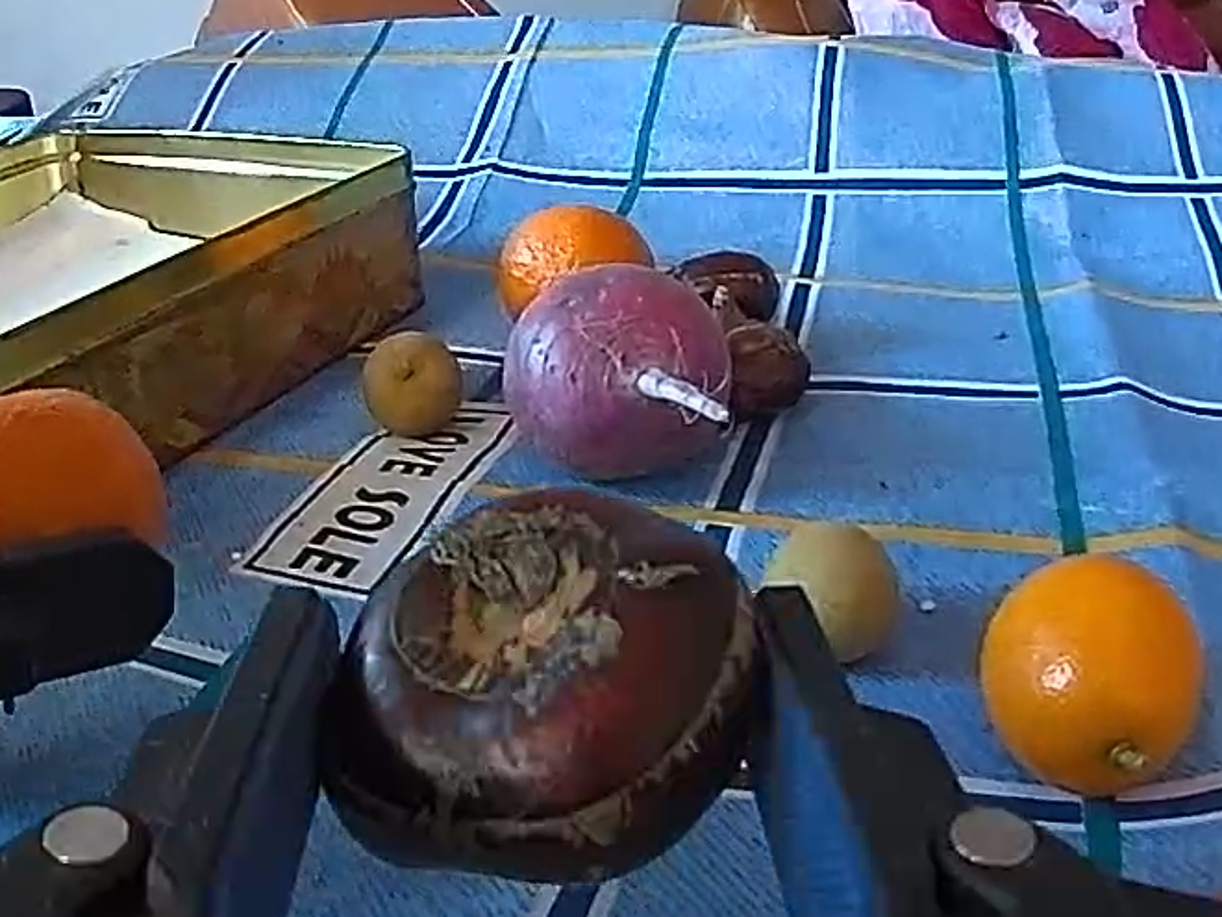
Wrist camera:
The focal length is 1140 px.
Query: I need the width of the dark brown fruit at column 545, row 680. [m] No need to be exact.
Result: Approximately 0.04 meters.
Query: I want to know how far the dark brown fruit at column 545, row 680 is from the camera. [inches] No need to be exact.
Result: Its depth is about 4 inches.
